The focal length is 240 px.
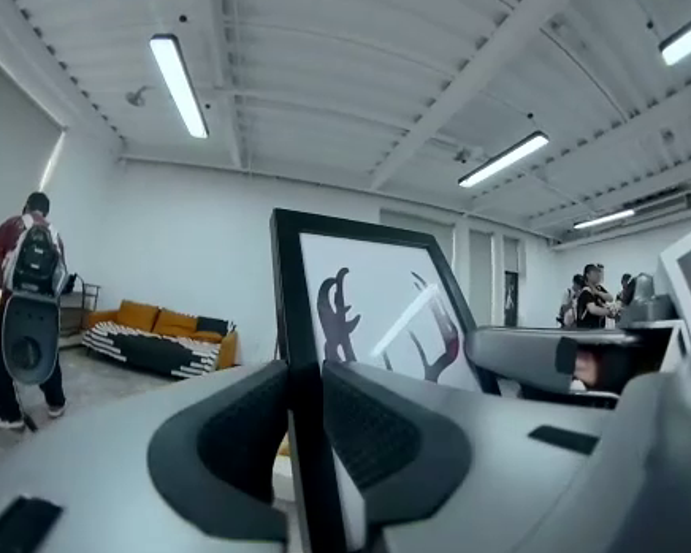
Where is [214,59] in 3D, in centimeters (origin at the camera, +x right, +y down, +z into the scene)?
(-92.6, -161.8, 117.3)

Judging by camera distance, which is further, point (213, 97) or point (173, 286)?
point (173, 286)

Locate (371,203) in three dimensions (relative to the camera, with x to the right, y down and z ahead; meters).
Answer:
(0.422, -1.110, 3.596)

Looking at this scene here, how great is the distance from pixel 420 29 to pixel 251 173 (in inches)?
108.92

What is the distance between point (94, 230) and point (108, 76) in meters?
2.17

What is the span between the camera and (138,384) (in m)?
1.79

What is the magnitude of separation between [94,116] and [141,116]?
70.9 centimetres

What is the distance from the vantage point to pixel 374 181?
3.28m

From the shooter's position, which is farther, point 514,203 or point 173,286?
point 514,203

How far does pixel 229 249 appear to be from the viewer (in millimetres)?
2944

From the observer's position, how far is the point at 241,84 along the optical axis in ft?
5.38

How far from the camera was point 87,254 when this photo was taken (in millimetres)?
2201

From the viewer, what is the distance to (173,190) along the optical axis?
2738mm

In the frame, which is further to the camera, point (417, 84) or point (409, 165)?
point (409, 165)

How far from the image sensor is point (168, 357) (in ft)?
6.82

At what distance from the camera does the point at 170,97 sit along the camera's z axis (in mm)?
1653

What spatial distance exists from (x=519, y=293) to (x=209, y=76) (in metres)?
6.08

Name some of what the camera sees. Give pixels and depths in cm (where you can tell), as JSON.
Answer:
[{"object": "backpack", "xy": [29, 308]}, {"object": "orange sofa", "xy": [164, 331], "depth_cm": 238.6}]
